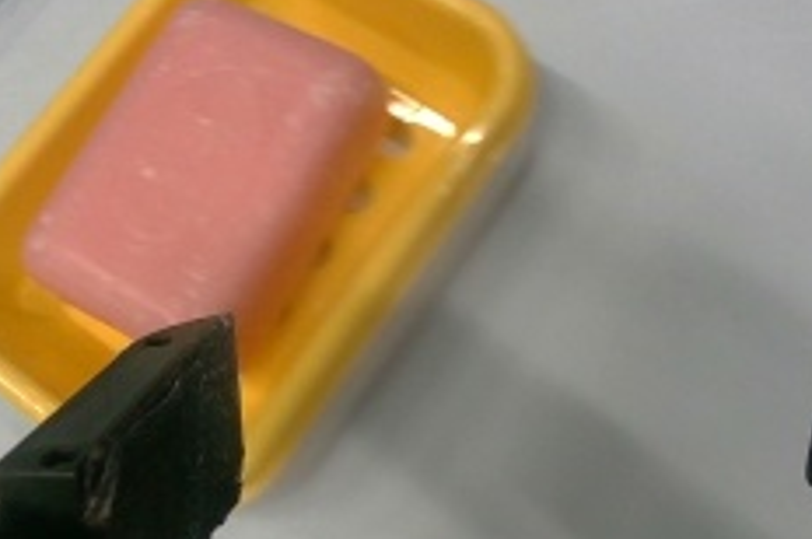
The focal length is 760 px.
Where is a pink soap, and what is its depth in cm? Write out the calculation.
Position in the image: (201, 197)
Opposite edges: (120, 326), (304, 37)
Apparent size = √((304 - 120)² + (326 - 37)²) = 343 px
Real size ≈ 7.3 cm
Distance = focal length × real size / apparent size = 760 × 7.3 / 343 = 16.2 cm
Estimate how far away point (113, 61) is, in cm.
17.6
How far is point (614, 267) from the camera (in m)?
0.189
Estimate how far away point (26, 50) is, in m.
0.221
